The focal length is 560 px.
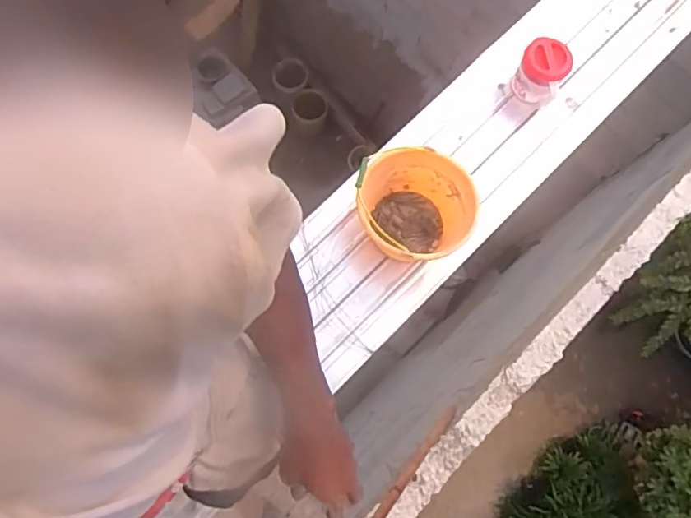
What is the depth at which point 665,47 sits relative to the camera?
1.694 m

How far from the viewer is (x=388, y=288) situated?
1497 millimetres

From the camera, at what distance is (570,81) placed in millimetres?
1640

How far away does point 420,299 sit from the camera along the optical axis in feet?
4.870

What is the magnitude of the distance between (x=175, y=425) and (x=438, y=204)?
3.695 ft

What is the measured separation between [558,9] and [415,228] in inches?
32.44

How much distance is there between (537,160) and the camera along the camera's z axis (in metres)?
1.630

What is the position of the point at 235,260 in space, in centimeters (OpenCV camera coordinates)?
(-3.9, 0.0, 20.2)

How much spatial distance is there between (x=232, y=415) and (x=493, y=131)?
131.8 cm

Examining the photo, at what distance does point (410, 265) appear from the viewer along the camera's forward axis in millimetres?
1494

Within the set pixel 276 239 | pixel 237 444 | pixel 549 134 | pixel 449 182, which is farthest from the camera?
pixel 549 134

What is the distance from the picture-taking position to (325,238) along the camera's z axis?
1.512 meters

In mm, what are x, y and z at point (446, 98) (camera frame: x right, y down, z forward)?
(288, -459, 1610)

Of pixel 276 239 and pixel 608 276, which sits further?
pixel 608 276

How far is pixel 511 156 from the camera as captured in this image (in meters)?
1.627

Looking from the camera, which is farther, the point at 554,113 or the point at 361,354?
the point at 554,113

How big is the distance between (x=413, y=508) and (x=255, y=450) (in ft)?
3.155

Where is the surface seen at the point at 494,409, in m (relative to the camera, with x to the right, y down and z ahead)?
(0.387, 0.389, 1.459)

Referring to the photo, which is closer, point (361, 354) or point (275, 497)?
point (275, 497)

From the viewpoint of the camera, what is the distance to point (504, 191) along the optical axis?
5.331ft

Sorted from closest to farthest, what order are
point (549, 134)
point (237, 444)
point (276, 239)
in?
1. point (276, 239)
2. point (237, 444)
3. point (549, 134)

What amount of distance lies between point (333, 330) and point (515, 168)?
708mm

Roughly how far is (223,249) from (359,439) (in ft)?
7.348
